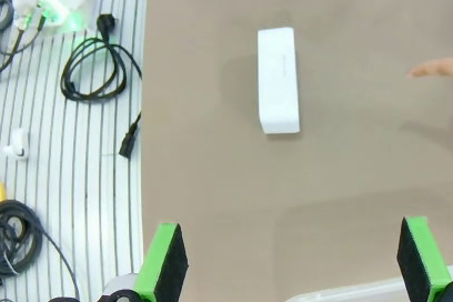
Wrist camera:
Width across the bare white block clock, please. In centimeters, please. 4.8 centimetres or so.
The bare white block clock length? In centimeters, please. 14.0 centimetres or so.
